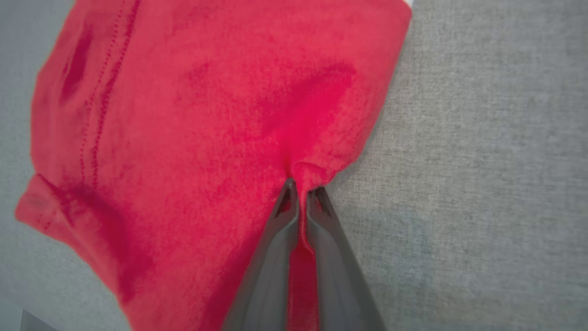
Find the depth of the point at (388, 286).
Approximately 9.9 cm.
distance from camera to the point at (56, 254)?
Roughly 18.0 cm.
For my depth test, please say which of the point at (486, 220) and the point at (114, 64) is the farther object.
The point at (114, 64), I'd say.
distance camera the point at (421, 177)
Approximately 9.9 cm.
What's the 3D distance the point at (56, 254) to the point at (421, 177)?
About 27.5 cm apart.
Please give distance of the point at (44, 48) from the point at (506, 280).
I'd say 40.0 cm.
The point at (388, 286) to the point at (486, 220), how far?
~4.9 cm
